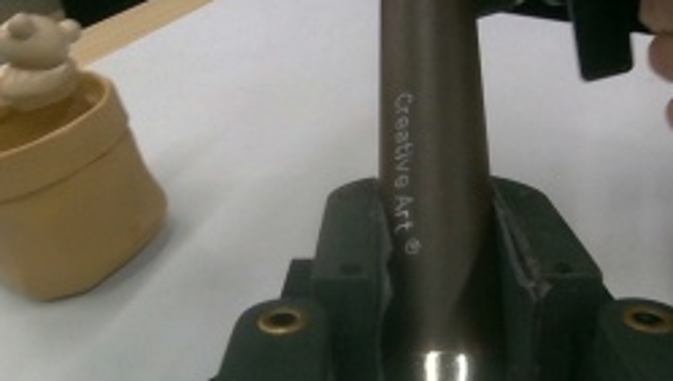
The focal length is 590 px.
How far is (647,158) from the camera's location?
335 millimetres

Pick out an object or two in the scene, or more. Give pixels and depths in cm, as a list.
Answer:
- handle (431, 139): 8.2 cm
- cup (39, 198): 23.2 cm

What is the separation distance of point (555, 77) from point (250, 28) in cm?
25.1

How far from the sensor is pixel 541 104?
38.9 centimetres

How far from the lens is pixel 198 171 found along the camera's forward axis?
33.8cm

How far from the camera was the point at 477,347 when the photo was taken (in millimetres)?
75

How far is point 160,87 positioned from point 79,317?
0.682 feet

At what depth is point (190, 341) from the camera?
0.799 feet

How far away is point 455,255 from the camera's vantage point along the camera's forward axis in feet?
0.251

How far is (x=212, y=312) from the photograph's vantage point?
10.04 inches

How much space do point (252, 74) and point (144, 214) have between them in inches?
7.25

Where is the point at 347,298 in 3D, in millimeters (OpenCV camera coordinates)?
(1, 13, 68)

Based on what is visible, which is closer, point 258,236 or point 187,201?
point 258,236

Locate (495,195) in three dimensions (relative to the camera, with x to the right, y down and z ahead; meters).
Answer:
(0.023, 0.001, 0.083)

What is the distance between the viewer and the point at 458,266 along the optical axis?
7.6cm

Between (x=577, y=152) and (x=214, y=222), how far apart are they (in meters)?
0.213

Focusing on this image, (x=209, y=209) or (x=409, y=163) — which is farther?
(x=209, y=209)

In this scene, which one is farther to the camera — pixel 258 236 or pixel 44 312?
pixel 258 236
